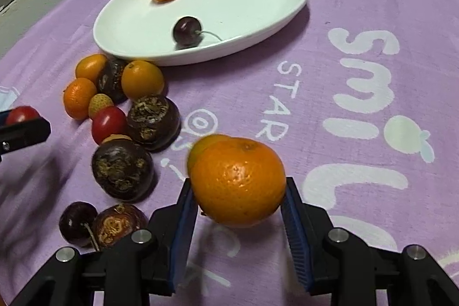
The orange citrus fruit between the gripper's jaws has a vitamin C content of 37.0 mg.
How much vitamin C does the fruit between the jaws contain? 37.0 mg
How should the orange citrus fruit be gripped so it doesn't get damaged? Gently, with light, even pressure
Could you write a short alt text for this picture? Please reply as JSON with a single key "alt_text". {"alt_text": "A gripper closing around an orange citrus fruit above a purple printed cloth, with assorted small fruits and a white plate nearby"}
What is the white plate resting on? The white plate is resting on a purple cloth with white printed lettering.
Set the gripper width for the object located at column 239, row 182: how wide is it? The object located at column 239, row 182 is roughly 40mm across.
